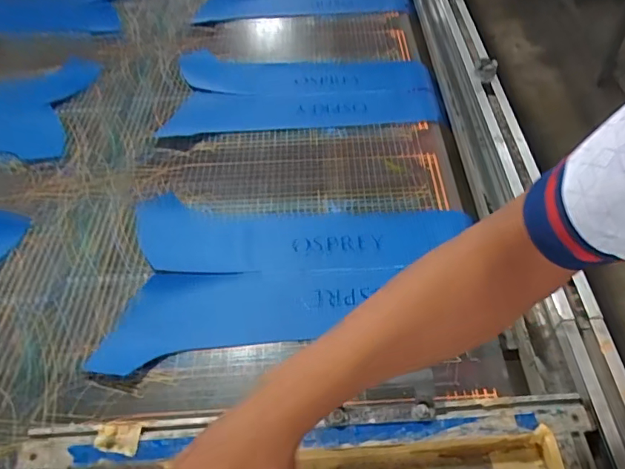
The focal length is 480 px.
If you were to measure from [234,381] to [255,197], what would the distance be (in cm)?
27.3

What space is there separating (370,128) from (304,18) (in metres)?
0.380

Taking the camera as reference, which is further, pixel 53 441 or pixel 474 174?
pixel 474 174

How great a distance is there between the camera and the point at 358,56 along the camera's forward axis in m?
0.942

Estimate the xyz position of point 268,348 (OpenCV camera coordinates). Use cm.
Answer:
(-5.0, 12.9, 55.4)

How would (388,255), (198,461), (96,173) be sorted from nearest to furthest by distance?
1. (198,461)
2. (388,255)
3. (96,173)

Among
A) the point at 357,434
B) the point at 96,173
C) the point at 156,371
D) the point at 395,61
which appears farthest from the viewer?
the point at 395,61

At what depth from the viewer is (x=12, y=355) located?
57.4cm

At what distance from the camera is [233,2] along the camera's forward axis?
1097mm

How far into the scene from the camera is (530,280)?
0.332 metres

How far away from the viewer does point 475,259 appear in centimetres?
32.8

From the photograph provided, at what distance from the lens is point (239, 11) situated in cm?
106.8

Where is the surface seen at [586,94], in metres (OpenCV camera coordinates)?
(1.087, -0.554, 1.838)

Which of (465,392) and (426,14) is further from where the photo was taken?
(426,14)

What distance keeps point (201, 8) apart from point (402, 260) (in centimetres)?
77.1

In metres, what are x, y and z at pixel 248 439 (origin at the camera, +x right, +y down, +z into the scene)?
(-0.042, 0.136, 0.324)

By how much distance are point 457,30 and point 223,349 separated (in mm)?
725

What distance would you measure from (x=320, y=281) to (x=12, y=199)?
0.477 meters

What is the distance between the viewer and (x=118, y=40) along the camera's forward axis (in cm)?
102.4

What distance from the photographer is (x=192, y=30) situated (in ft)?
3.435

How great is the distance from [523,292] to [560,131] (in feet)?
5.681

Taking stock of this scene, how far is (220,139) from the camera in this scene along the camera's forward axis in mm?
797

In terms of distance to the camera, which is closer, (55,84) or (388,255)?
(388,255)
